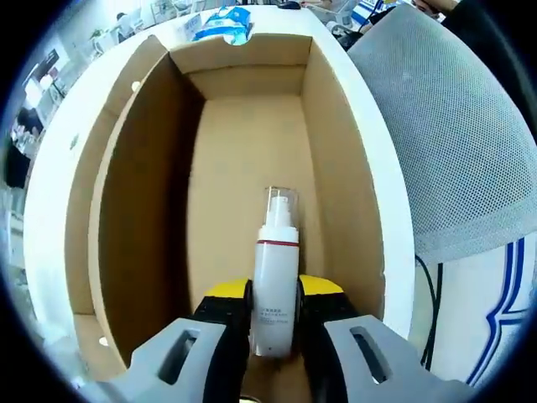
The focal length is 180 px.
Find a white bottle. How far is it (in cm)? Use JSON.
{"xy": [276, 290], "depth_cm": 9.6}
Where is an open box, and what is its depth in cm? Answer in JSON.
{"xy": [134, 210], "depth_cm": 9.9}
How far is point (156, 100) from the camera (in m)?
0.114
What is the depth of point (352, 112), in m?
0.091
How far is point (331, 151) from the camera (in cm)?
12.8
